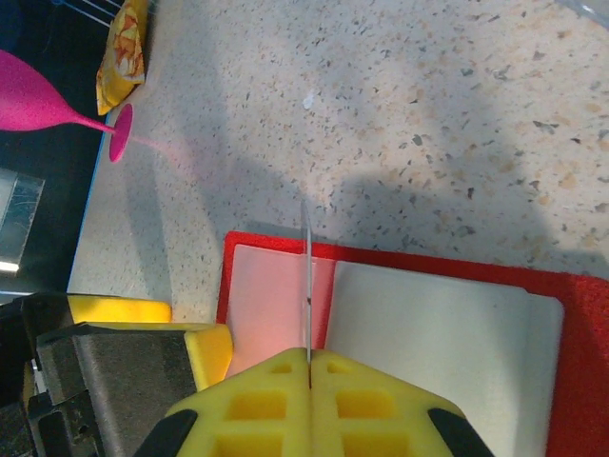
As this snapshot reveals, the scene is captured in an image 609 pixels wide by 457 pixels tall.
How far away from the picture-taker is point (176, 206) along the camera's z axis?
0.283m

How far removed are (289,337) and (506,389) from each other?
0.264ft

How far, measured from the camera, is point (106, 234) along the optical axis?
42.1cm

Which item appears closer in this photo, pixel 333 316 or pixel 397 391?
pixel 397 391

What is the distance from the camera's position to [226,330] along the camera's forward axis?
0.572ft

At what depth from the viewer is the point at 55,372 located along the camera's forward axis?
0.119m

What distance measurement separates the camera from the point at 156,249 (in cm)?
29.6

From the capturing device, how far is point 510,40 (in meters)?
0.114

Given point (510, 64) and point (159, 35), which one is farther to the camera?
point (159, 35)

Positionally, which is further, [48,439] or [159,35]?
[159,35]

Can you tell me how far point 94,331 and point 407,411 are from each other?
11.1 cm

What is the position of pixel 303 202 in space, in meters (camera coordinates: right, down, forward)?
(-0.001, -0.014, 0.173)

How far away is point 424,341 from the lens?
11.5 cm

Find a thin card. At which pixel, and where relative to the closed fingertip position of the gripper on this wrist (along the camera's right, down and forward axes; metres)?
(306, 276), offset (-0.001, -0.017, 0.057)

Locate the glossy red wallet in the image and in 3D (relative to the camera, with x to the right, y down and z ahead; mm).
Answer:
(400, 263), at (32, 10, 126)

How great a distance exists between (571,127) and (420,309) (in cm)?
6.6

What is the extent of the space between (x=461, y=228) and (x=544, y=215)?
0.075ft

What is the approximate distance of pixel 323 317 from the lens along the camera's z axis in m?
0.143

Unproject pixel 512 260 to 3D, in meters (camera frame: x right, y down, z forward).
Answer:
(0.057, 0.008, 0.102)
